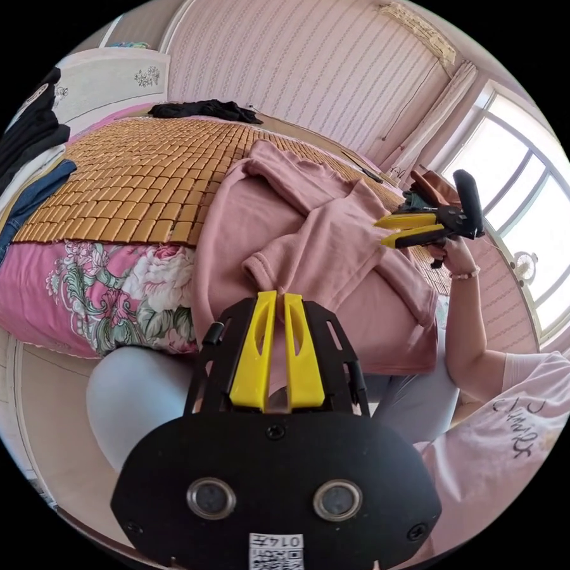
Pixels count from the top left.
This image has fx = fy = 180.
(1) What's the depth to pixel 365,334?
Solution: 24.3 cm
(2) What's the as-the-crow-flies distance from pixel 230,363 to pixel 365,334?
Solution: 22.9 cm
(3) From where this photo was taken, how far away is pixel 163,326?
Solution: 15.8 cm
(4) Distance from camera: which is greater, pixel 242,239 or pixel 230,363?
Solution: pixel 242,239
(5) Work out how far pixel 303,262 is from the camera's viewpoint.
Solution: 22.2 cm
(6) Camera-to-pixel 192,335 range?
Solution: 17.2 cm
(7) What's the spatial distance between pixel 303,262 and pixel 163,326?
Solution: 17.9 cm
(8) Estimate depth: pixel 359,386.
Solution: 6.5 cm
